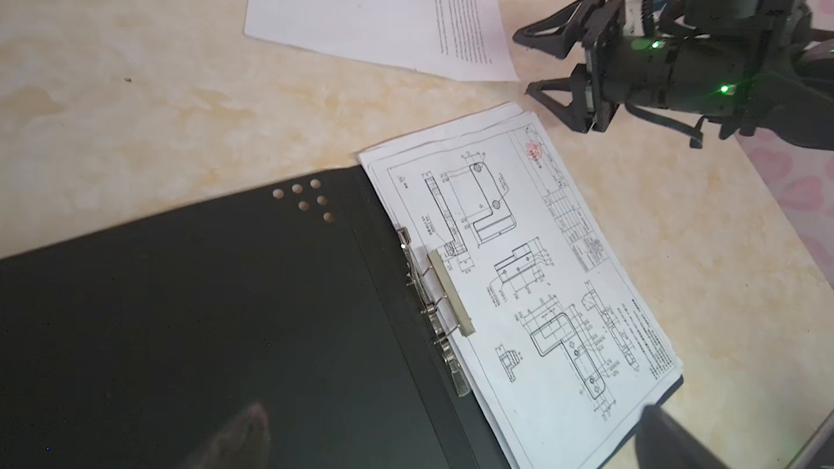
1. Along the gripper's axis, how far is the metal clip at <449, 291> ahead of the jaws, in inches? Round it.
It's 7 in.
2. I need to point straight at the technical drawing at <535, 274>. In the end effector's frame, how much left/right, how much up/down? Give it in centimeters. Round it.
You'd move 9 cm right and 13 cm down.
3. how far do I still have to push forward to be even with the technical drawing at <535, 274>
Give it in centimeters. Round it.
Roughly 24 cm.
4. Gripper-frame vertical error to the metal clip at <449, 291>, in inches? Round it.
Shift 4 in down.
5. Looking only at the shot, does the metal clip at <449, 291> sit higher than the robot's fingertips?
Yes.
